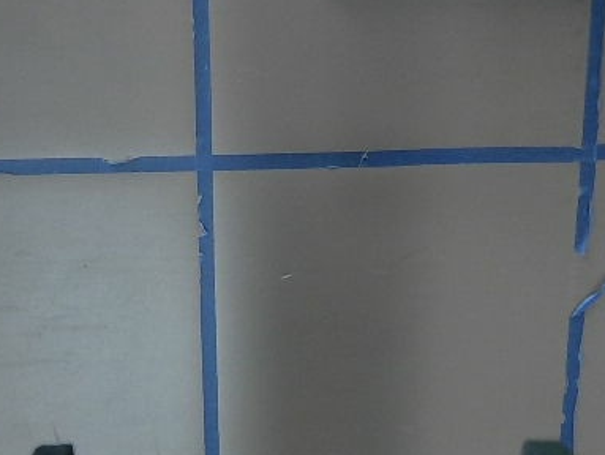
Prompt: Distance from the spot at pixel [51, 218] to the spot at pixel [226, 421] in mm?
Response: The 3D distance between the spot at pixel [226, 421] and the spot at pixel [51, 218] comes to 174 millimeters.

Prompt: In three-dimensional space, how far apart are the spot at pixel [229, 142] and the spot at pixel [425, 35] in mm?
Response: In the real scene, the spot at pixel [229, 142] and the spot at pixel [425, 35] are separated by 134 millimeters, point to point.

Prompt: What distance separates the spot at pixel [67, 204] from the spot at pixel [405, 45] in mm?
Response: The actual distance between the spot at pixel [67, 204] and the spot at pixel [405, 45] is close to 229 millimeters.

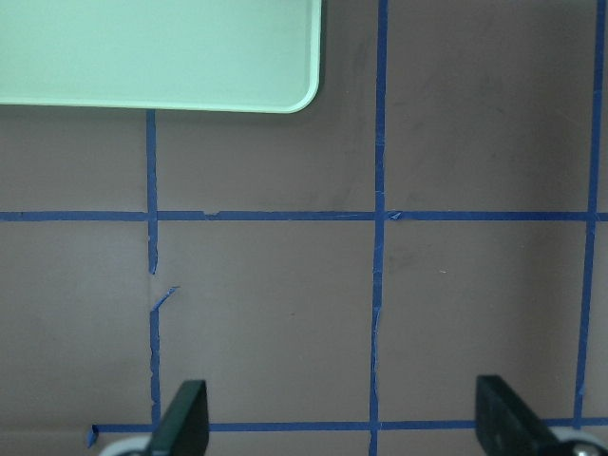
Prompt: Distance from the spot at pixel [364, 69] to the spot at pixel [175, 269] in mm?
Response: The 3D distance between the spot at pixel [175, 269] and the spot at pixel [364, 69] comes to 293 millimeters.

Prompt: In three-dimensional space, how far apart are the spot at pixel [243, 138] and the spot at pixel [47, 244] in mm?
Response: In the real scene, the spot at pixel [243, 138] and the spot at pixel [47, 244] are separated by 237 millimeters, point to point.

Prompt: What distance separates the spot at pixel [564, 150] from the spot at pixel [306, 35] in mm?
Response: The actual distance between the spot at pixel [564, 150] and the spot at pixel [306, 35] is close to 305 millimeters.

